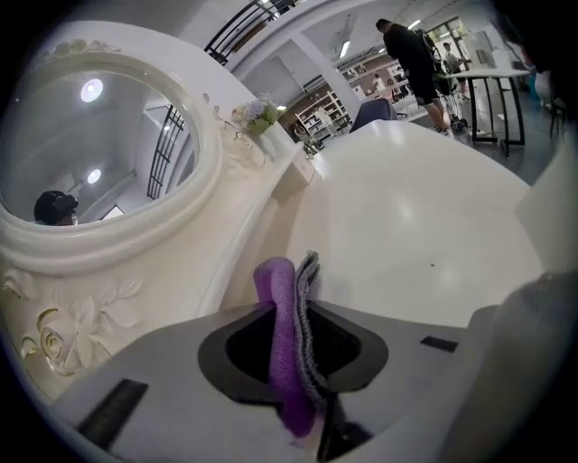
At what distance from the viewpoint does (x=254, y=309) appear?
86 millimetres

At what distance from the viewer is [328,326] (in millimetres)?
71

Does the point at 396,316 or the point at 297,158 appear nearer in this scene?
the point at 396,316

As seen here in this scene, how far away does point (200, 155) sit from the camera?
23.8 centimetres

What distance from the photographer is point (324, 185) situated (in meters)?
0.282

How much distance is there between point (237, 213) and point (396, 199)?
10.36 inches

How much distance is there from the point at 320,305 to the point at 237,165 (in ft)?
1.155

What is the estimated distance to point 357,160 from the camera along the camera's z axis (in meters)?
0.265

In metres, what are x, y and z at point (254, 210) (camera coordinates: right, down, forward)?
(-0.038, -0.023, 0.141)

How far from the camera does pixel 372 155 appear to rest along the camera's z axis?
23.5 cm

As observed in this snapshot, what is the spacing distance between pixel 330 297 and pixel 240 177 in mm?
316

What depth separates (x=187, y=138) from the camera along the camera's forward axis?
2.642 meters

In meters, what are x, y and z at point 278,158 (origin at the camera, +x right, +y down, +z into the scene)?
(-0.045, -0.303, 0.521)

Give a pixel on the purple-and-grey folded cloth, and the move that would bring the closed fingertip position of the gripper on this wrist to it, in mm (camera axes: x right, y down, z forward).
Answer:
(282, 303), offset (-13, 1, -14)

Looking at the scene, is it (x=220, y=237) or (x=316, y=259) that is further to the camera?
(x=220, y=237)

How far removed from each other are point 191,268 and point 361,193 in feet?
0.871

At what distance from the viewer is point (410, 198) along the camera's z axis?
0.123 meters

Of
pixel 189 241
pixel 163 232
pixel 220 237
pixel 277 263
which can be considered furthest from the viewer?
pixel 220 237
